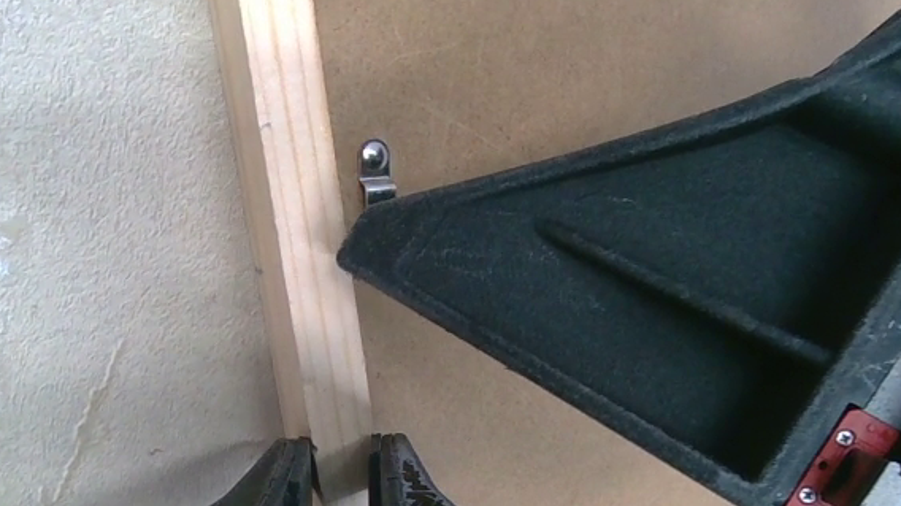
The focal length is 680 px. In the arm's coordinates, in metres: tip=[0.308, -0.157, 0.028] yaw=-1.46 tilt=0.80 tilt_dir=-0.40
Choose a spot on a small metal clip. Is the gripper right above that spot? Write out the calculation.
Small metal clip: pixel (376, 168)
Going straight down, the gripper lands at: (341, 448)
Gap right in the picture ≈ 0.014 m
Gap up in the picture ≈ 0.061 m
Picture right, in the arm's axes = (cos(yaw), sin(yaw)) = (cos(-1.46), sin(-1.46)) = (0.111, -0.994)
Picture up, in the arm's axes = (-sin(yaw), cos(yaw)) = (0.994, 0.111)
Move = gap right × picture right + gap up × picture up = 0.014 × (0.111, -0.994) + 0.061 × (0.994, 0.111) = (0.062, -0.007) m
Target = tip + move = (0.308, -0.157) + (0.062, -0.007) = (0.370, -0.164) m
Length of the move = √(0.062² + (-0.007)²) = 0.062 m
Lined up (within 0.02 m)? 0.062 ≥ 0.02, so no
